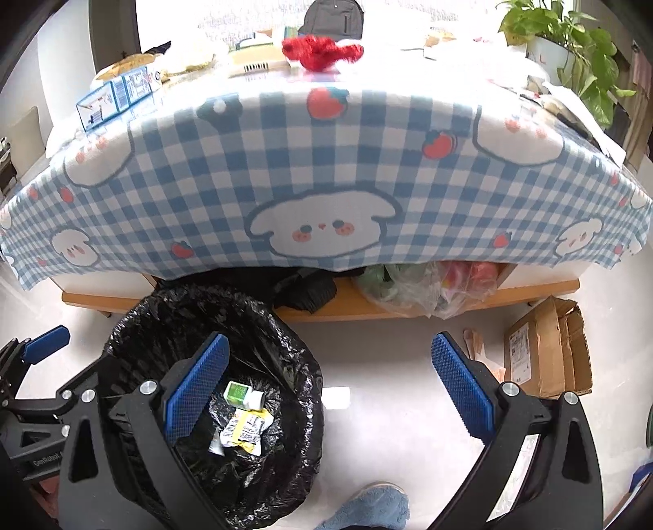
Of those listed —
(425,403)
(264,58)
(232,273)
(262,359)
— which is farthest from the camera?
(425,403)

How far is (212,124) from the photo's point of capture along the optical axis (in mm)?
127

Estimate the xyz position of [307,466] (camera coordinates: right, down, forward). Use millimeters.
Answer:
(-22, 170, 162)

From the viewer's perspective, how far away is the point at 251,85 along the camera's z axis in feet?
0.413

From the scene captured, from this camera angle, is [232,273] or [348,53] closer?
[348,53]

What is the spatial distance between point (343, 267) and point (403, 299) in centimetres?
11.7

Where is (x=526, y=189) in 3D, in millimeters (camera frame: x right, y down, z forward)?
(174, -69, 169)

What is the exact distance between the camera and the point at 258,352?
319 mm

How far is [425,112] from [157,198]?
20.9 cm

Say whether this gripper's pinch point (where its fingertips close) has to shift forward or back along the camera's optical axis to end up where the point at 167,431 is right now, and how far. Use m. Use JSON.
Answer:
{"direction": "back", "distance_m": 0.080}

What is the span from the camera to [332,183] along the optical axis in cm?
17.3

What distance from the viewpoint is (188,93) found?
13.8 cm

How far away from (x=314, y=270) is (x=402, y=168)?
0.217 m

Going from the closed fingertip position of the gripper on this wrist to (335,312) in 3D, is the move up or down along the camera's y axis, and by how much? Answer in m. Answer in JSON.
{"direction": "down", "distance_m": 0.032}

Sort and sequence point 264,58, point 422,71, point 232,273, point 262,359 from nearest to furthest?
point 264,58 → point 422,71 → point 232,273 → point 262,359

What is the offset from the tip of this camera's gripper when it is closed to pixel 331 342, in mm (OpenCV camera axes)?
(-5, 120, 365)

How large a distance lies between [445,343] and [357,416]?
0.398 meters

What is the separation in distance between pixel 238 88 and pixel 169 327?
293 millimetres

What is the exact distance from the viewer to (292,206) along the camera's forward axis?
18.8 centimetres

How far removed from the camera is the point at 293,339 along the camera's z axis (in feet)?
0.775

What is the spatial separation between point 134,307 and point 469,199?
15.36 inches

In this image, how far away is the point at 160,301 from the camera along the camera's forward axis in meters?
0.254

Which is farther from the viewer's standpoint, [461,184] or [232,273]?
[232,273]

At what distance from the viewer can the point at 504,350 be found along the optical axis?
0.471 metres

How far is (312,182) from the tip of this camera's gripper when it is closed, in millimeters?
105

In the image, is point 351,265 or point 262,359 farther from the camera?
point 262,359

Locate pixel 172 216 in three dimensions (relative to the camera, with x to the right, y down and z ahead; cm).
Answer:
(-13.8, -4.2, 18.2)
